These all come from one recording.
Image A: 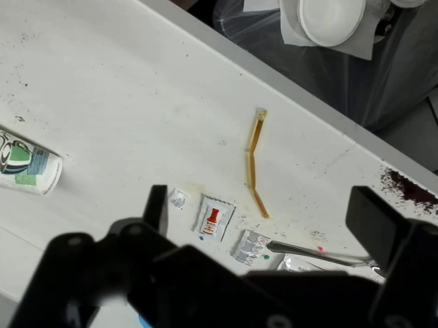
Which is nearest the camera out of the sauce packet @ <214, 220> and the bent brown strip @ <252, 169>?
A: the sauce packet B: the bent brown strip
B
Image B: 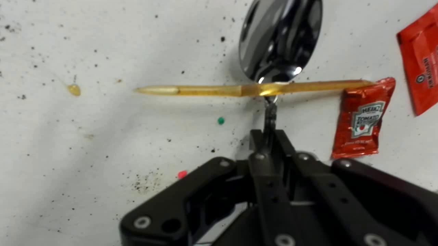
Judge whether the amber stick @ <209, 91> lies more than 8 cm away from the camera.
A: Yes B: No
A
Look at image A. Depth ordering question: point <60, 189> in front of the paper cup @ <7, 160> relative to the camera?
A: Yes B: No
B
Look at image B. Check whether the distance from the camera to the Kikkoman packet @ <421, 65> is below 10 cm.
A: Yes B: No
B
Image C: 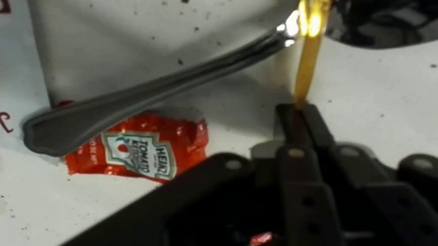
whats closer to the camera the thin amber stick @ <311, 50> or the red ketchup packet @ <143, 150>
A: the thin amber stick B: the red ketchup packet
A
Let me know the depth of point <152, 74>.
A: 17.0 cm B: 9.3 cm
A
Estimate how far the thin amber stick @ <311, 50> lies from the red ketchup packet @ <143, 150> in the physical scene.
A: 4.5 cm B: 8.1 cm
B
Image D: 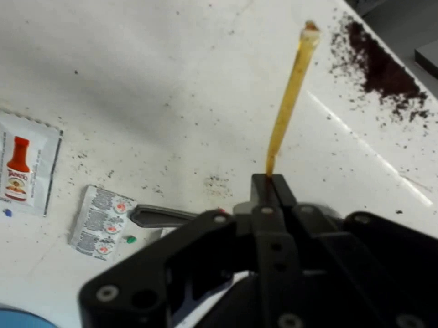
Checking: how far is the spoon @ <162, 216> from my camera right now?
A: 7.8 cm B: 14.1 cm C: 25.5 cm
C
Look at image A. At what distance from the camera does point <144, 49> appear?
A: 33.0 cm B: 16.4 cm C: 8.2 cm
A
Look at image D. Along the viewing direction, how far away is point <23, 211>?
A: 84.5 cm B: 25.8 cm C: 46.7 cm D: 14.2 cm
B
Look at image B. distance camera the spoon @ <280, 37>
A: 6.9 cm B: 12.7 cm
B
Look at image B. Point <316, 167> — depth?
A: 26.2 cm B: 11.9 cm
B
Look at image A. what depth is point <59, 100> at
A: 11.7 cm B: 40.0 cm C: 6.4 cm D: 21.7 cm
B
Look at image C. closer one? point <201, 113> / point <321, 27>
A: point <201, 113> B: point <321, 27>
B
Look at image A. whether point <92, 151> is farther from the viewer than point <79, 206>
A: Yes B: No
B
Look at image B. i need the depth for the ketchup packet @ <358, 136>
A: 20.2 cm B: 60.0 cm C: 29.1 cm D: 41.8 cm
A
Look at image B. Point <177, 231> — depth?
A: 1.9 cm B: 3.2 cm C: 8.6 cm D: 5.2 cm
C
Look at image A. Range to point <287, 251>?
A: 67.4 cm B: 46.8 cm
B
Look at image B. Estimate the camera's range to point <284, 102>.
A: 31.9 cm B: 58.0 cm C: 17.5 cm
C
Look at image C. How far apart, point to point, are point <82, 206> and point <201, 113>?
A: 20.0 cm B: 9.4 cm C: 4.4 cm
B
